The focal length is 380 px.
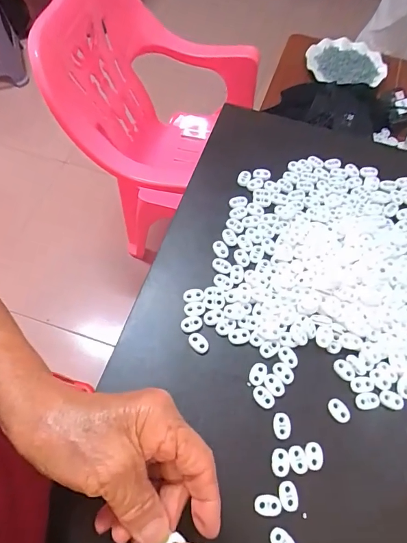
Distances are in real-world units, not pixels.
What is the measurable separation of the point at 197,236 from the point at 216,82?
2.958 feet

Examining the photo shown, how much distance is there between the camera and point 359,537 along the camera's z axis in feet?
1.068

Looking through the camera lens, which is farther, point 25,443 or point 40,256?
point 40,256

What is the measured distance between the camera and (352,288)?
15.93 inches

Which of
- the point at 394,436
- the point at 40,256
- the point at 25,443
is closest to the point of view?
the point at 25,443

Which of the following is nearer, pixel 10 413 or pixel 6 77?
pixel 10 413

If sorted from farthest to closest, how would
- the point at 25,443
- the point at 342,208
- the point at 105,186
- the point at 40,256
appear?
the point at 40,256
the point at 105,186
the point at 342,208
the point at 25,443

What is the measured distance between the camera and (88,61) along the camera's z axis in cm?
93.4

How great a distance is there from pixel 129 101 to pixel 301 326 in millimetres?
917

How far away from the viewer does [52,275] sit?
1.815m

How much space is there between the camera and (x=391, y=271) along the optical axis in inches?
16.62

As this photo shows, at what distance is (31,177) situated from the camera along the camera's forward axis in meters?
1.603

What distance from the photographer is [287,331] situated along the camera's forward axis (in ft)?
1.298

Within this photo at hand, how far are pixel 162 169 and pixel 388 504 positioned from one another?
3.148ft

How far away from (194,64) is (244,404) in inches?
40.71

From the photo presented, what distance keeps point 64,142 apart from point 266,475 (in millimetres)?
1435

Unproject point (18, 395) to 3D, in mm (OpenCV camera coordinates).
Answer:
(-105, 70, 216)

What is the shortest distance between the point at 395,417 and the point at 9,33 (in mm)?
2052

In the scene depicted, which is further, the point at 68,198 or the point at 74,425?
the point at 68,198

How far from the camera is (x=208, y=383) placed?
0.378m

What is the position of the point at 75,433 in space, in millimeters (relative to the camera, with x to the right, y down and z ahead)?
(-67, 85, 200)

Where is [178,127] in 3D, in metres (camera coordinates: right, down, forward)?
(-0.080, -0.460, 1.225)

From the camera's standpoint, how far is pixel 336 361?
0.386 meters
